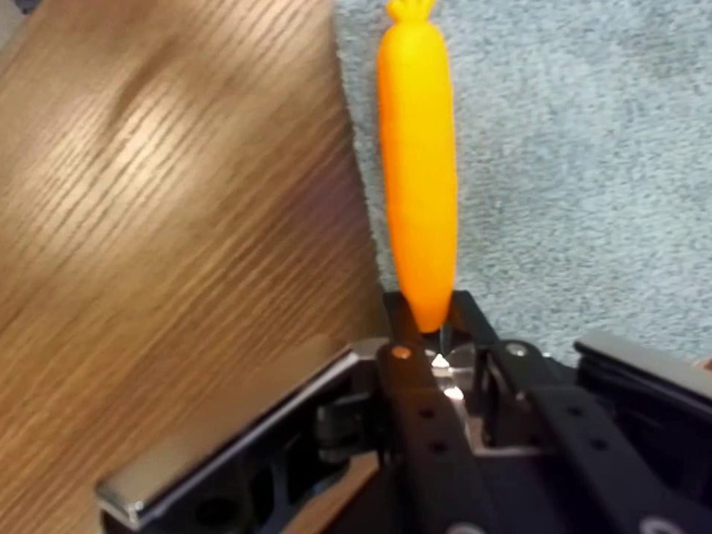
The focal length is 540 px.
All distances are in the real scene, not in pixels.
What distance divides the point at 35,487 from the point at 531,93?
237mm

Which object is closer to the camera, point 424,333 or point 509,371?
point 509,371

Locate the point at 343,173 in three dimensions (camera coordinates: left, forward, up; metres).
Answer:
(0.005, 0.200, 0.034)

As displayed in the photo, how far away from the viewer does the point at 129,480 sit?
0.084 m

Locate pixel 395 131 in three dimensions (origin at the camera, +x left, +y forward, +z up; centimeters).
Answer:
(-1.1, 15.7, 3.9)

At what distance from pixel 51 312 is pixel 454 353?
14.9cm

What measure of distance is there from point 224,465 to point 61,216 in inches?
5.67

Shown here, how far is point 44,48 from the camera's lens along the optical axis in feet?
0.596

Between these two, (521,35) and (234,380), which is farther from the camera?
(234,380)

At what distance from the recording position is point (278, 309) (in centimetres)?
20.8

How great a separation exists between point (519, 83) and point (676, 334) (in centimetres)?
10.8

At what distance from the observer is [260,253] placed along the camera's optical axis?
203mm

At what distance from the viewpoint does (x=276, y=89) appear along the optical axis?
192mm

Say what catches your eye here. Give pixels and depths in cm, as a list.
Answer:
- orange carrot (420, 170): 15.7 cm

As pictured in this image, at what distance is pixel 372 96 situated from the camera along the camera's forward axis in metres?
0.184

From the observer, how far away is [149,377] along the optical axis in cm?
20.8

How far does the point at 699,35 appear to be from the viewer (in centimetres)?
18.0

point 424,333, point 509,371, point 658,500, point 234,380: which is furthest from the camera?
point 234,380
